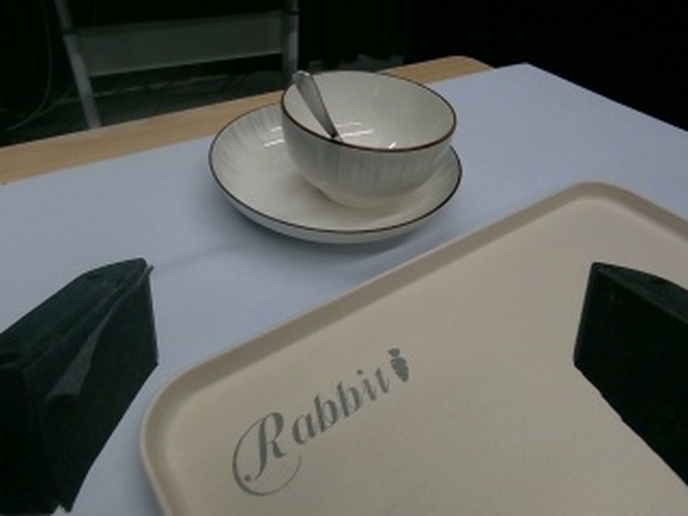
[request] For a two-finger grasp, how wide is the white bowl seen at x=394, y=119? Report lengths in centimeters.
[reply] Approximately 10.1 cm.
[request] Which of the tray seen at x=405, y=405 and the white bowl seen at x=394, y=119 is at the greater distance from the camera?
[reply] The white bowl.
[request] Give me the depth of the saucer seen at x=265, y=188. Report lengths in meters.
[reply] Approximately 0.344 m.
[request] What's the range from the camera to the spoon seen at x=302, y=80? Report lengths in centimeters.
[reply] Approximately 30.8 cm.
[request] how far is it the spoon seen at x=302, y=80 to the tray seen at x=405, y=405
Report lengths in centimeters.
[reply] Approximately 21.3 cm.
